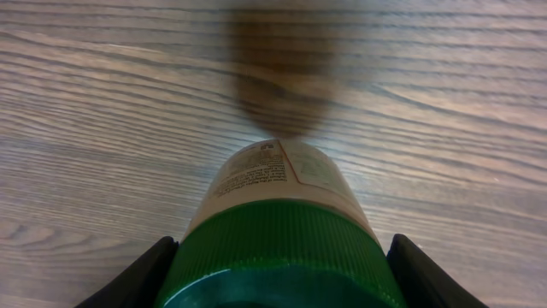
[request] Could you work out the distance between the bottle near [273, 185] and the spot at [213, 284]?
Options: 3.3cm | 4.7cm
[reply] 3.3cm
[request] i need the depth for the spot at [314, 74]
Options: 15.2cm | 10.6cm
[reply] 15.2cm
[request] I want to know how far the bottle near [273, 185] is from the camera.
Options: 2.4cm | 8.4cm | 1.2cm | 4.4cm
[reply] 8.4cm
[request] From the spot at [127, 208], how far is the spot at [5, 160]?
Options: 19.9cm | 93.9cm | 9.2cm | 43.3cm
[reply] 9.2cm
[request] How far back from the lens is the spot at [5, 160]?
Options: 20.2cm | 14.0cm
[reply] 20.2cm
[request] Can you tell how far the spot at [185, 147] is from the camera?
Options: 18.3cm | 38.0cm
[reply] 18.3cm
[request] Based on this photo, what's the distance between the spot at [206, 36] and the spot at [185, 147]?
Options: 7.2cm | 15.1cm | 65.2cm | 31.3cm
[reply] 7.2cm
